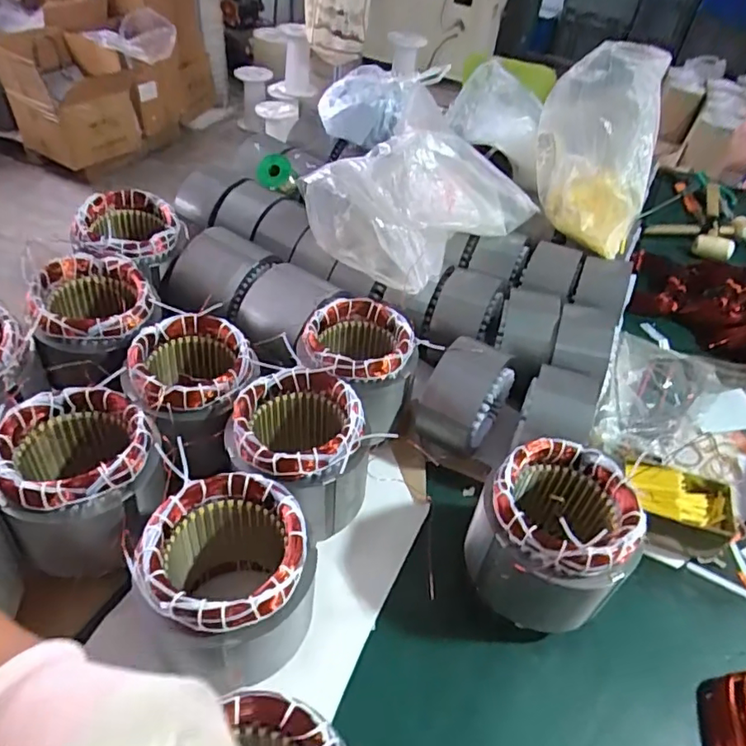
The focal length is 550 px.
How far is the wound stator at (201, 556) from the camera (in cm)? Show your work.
Edges: (227, 472), (226, 693)
Real size: about 20.5 cm
Apparent size = sqrt((227 - 226)^2 + (693 - 472)^2) = 221 px
Distance = focal length * real size / apparent size = 550 * 20.5 / 221 = 51.0 cm
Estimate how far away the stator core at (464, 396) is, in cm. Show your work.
Edges: (491, 346), (437, 444)
Real size: about 14.9 cm
Apparent size = sqrt((491 - 437)^2 + (444 - 346)^2) = 112 px
Distance = focal length * real size / apparent size = 550 * 14.9 / 112 = 73.2 cm
